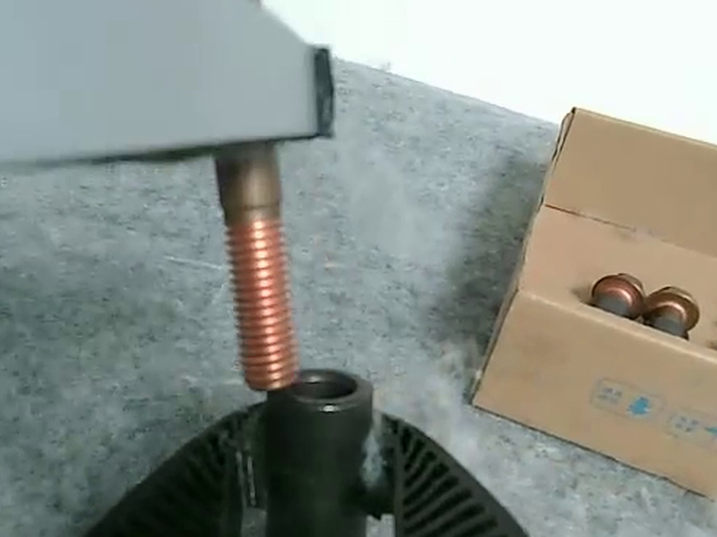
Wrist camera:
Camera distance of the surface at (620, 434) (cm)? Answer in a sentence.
The z-distance from the camera to the surface at (620, 434) is 20.3 cm.
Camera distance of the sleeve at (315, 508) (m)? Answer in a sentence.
The range from the camera to the sleeve at (315, 508) is 0.104 m.
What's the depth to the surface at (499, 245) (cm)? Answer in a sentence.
Along the camera's viewing axis, the surface at (499, 245) is 29.8 cm out.
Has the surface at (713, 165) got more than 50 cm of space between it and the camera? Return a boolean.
False
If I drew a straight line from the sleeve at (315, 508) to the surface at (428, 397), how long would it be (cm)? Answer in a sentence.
The Euclidean distance from the sleeve at (315, 508) to the surface at (428, 397) measures 12.0 cm.
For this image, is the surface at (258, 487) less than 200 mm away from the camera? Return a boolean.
True
